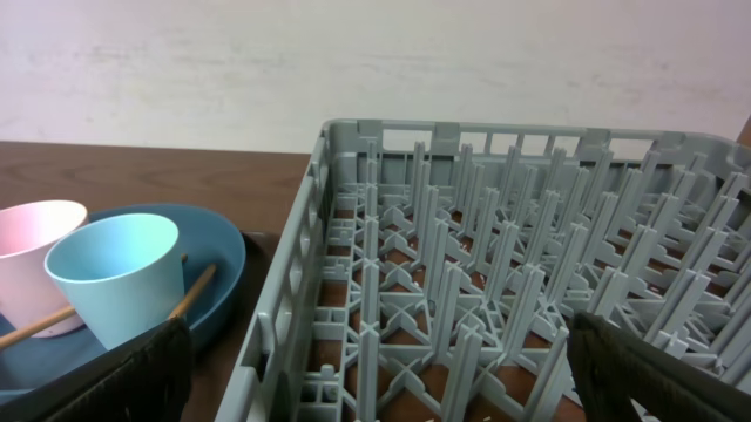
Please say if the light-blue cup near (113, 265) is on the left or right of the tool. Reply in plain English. From what I can see, left.
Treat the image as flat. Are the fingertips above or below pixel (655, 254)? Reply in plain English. In the image, the fingertips are below pixel (655, 254).
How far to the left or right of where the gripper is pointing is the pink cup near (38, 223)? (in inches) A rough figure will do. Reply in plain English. For the pink cup near (38, 223): 10 in to the left.
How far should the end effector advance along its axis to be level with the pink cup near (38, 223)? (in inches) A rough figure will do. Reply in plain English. About 7 in along the axis.
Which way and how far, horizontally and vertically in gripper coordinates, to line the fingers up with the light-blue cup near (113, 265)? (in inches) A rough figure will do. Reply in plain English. In the gripper's own frame, pointing the fingers straight at the light-blue cup near (113, 265) calls for a shift of 8 in to the left and 3 in down.
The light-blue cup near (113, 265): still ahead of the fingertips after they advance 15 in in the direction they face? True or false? false
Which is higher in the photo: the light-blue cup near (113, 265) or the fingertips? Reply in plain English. In the photo, the light-blue cup near (113, 265) appears higher than the fingertips.
